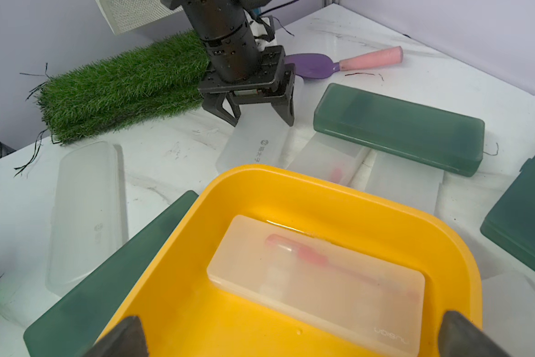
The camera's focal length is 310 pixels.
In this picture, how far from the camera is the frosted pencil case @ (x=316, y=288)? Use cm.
27.6 cm
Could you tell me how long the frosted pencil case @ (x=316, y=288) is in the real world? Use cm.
19.3 cm
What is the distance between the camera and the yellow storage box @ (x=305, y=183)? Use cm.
30.1 cm
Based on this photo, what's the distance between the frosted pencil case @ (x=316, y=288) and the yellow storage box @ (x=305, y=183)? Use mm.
91 mm
